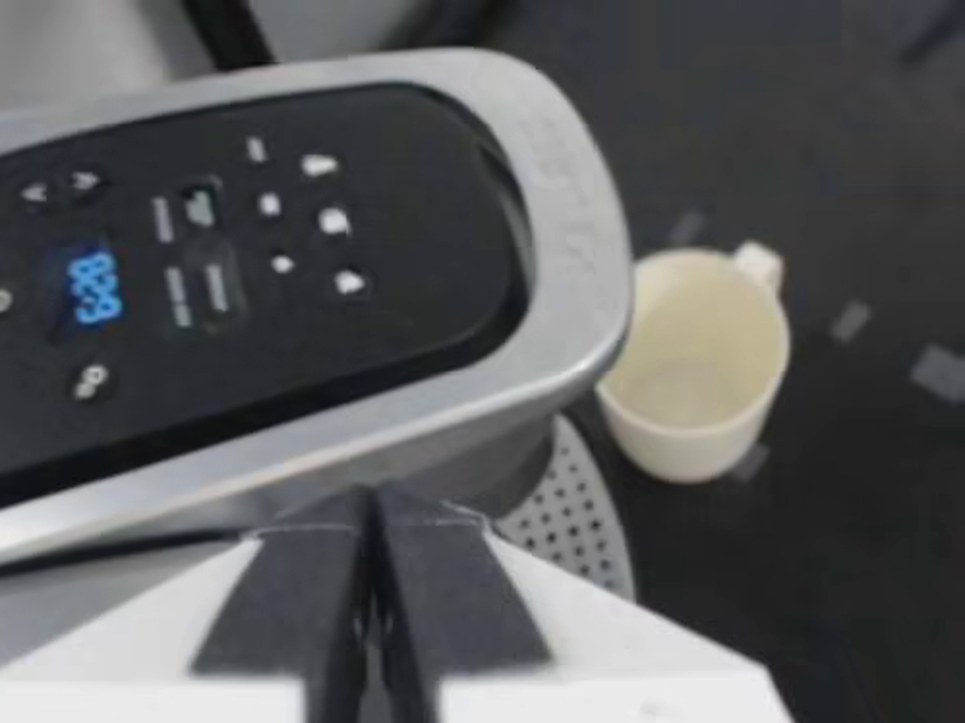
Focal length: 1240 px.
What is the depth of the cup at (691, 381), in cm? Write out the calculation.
Physical size: about 10.1 cm
Opposite edges: (659, 478), (733, 256)
Size in pixels = sqrt((733 - 659)^2 + (478 - 256)^2) = 234 px
Distance from the camera = focal length * physical size / size in pixels = 1240 * 10.1 / 234 = 53.5 cm
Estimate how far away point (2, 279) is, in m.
0.28
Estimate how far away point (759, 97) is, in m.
0.59
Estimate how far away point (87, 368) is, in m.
0.27
